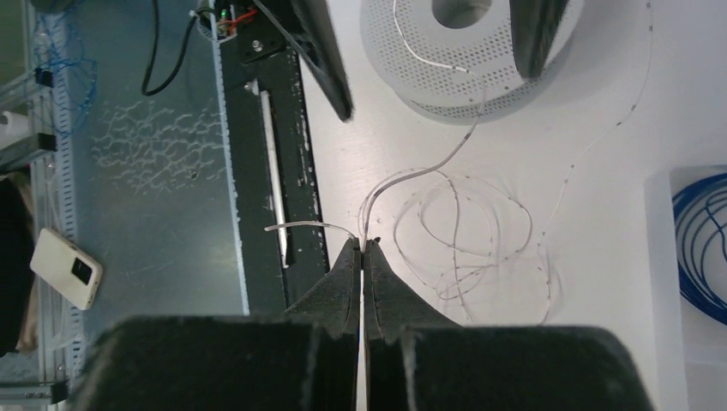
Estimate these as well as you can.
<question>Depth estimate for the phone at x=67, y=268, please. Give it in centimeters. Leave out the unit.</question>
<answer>60.4</answer>
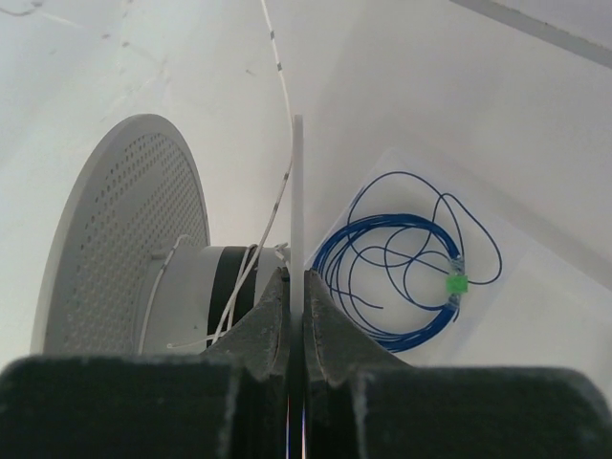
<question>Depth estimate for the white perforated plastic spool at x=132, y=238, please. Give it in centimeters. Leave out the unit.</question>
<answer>15.0</answer>
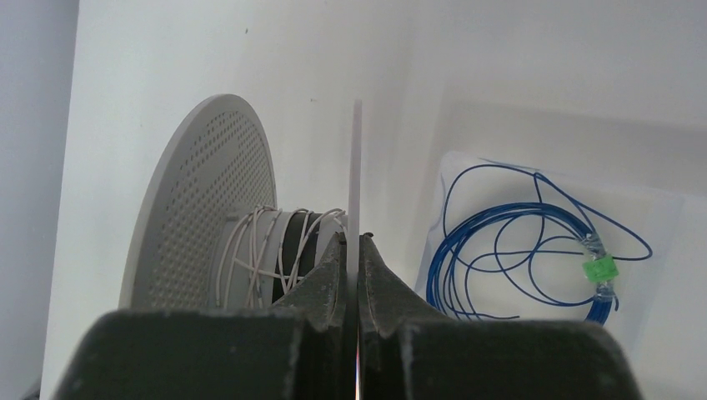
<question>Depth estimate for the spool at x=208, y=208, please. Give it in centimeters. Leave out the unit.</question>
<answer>15.0</answer>
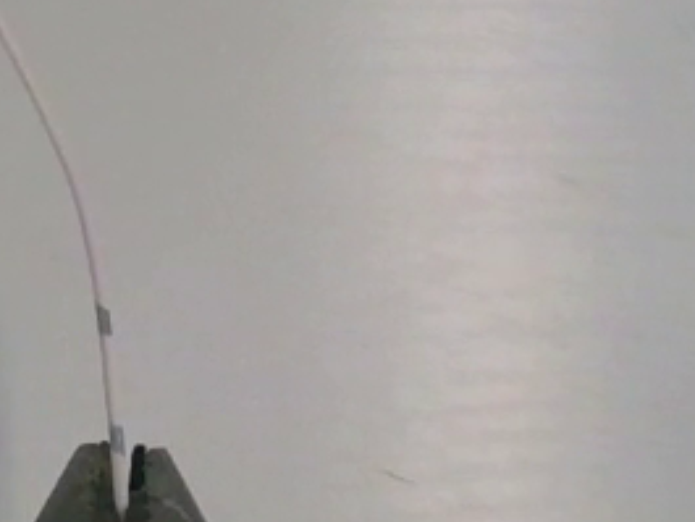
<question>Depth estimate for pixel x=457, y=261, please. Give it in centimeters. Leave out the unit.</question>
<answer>19.5</answer>
